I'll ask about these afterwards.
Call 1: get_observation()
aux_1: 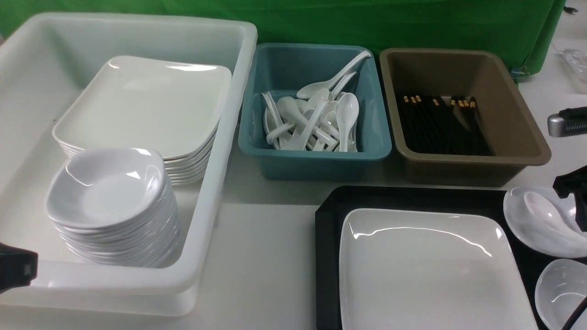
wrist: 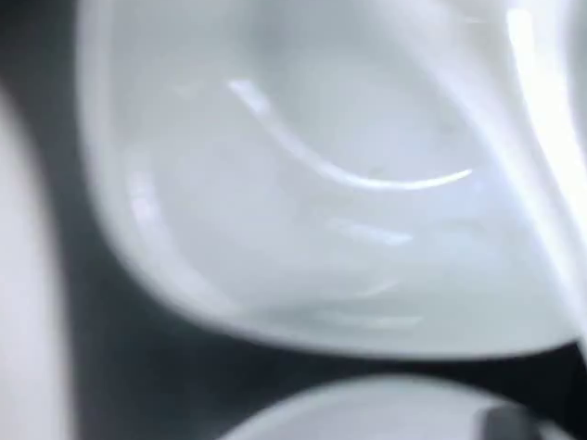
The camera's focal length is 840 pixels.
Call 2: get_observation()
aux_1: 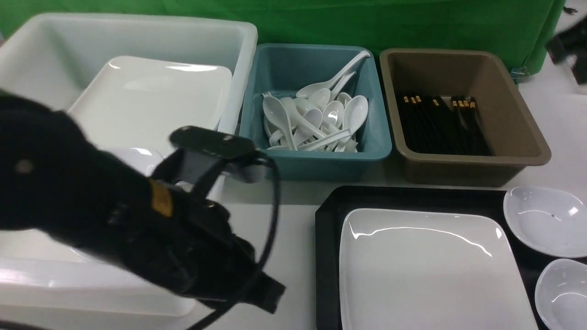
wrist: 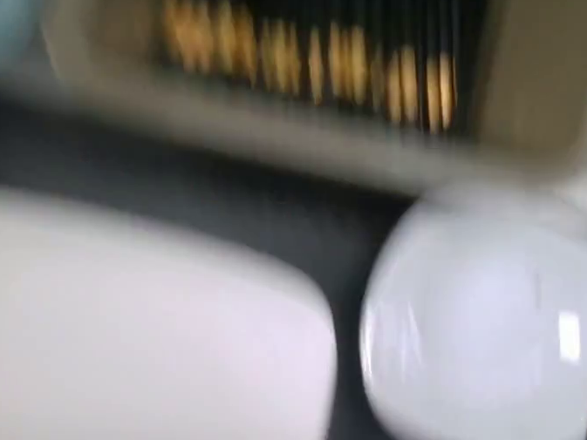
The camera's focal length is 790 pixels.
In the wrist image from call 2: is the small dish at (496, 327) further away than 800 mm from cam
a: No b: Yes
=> a: No
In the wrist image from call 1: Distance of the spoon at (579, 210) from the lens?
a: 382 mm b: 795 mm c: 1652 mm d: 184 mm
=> d: 184 mm
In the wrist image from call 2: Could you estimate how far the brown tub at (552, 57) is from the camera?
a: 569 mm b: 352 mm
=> b: 352 mm
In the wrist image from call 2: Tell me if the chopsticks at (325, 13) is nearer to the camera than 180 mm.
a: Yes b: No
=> b: No
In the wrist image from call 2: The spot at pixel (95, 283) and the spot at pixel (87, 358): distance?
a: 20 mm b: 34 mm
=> b: 34 mm
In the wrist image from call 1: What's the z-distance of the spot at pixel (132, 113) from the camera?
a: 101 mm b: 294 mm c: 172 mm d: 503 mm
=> c: 172 mm
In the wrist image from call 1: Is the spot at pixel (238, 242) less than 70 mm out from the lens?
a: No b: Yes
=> a: No
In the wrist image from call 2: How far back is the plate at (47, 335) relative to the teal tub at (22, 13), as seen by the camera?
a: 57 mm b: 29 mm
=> a: 57 mm
